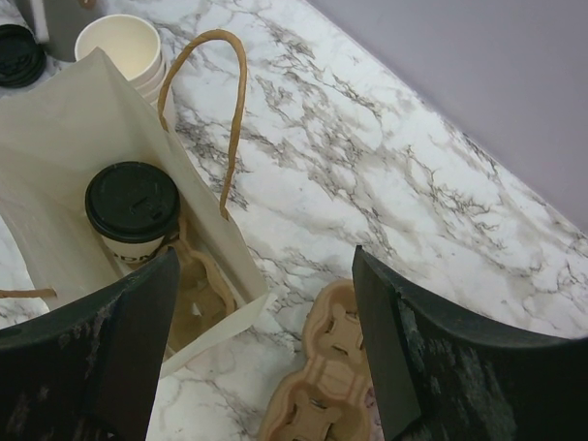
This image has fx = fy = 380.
Query: Fingertips to the takeout coffee at (134, 202): how far?
1. 0.263 metres
2. 0.565 metres
3. 0.829 metres
4. 0.385 metres
Result: 1
